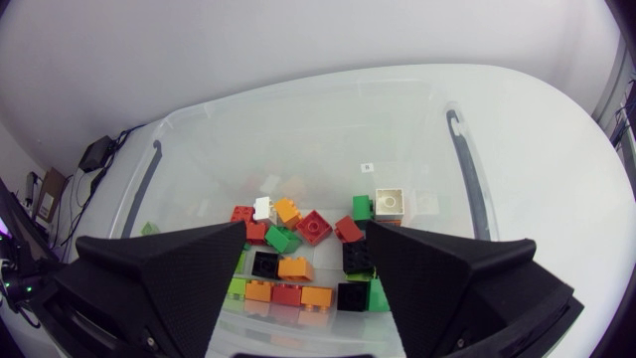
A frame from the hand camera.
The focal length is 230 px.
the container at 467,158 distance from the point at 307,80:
44 cm
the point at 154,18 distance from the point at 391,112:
55 cm
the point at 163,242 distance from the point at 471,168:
15 cm
